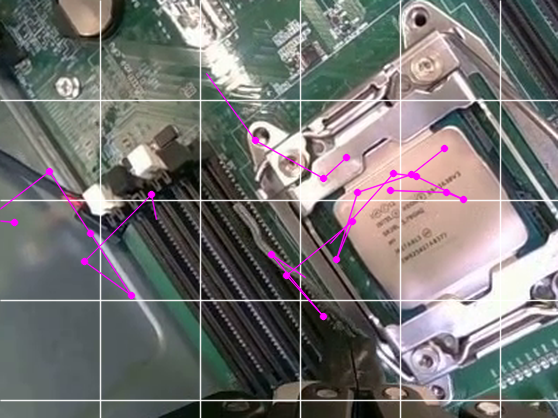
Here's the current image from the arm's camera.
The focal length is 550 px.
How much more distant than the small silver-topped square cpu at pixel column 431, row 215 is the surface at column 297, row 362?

27 mm

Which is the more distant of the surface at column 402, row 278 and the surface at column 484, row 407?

the surface at column 402, row 278

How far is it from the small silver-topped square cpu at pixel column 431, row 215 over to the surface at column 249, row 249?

58 mm

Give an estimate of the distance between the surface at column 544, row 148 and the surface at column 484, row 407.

73 mm

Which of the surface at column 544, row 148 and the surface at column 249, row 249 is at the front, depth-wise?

the surface at column 544, row 148

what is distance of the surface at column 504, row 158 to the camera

145 mm

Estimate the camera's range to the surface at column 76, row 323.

160 mm

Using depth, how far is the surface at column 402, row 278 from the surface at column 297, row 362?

47 mm

